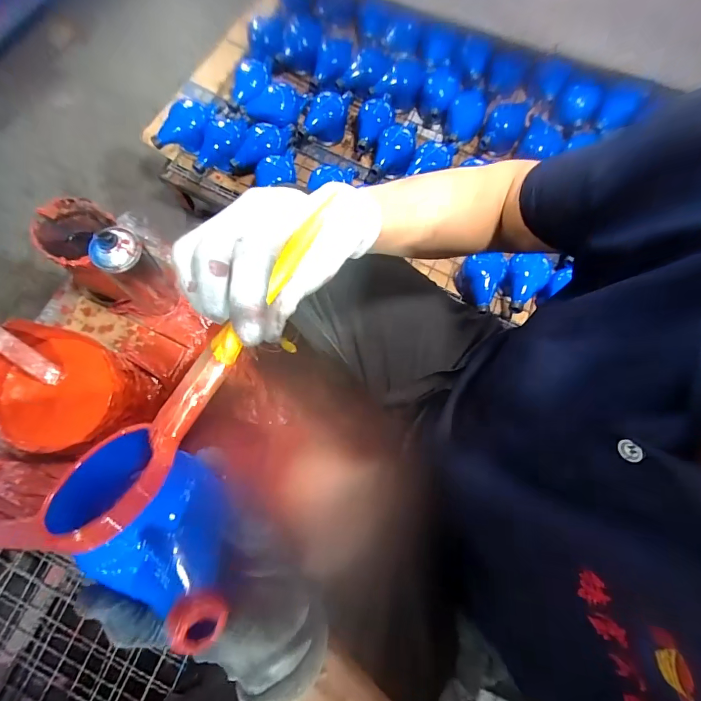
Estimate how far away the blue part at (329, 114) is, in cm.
85.9
